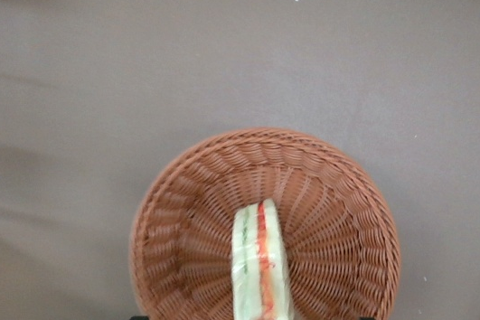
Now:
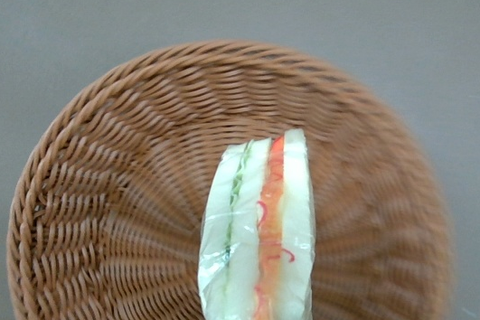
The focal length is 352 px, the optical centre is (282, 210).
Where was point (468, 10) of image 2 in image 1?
[406, 79]
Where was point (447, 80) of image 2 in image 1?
[396, 127]
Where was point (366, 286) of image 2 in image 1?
[354, 267]
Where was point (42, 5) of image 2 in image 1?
[128, 106]
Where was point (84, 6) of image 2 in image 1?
[154, 103]
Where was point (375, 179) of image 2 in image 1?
[352, 199]
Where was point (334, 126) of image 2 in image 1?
[322, 168]
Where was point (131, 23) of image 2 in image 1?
[184, 111]
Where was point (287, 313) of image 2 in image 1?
moved
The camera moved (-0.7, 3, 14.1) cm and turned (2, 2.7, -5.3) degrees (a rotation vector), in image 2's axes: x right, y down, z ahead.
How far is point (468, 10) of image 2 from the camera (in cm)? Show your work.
In image 1: (406, 79)
Lens distortion: small
Corrected for the turn = (406, 79) rotated by (-2, -2.7, 5.3) degrees = (397, 106)
Parallax in y = 106 - 10 = 96 px
Pixels from centre = 106 - 210 = -104 px
Depth = (focal length * move down - pixels from centre * move ahead) / parallax = (352 * 3 - (-104) * 14.1) / 96 = (1056 - (-1466.4)) / 96 = 2522.4 / 96 = 26.3 cm
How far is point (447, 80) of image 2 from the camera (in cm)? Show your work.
In image 1: (396, 127)
Lens distortion: small
Corrected for the turn = (396, 127) rotated by (-2, -2.7, 5.3) degrees = (384, 151)
Parallax in y = 151 - 80 = 71 px
Pixels from centre = 151 - 210 = -59 px
Depth = (focal length * move down - pixels from centre * move ahead) / parallax = (352 * 3 - (-59) * 14.1) / 71 = (1056 - (-831.9)) / 71 = 1887.9 / 71 = 26.6 cm
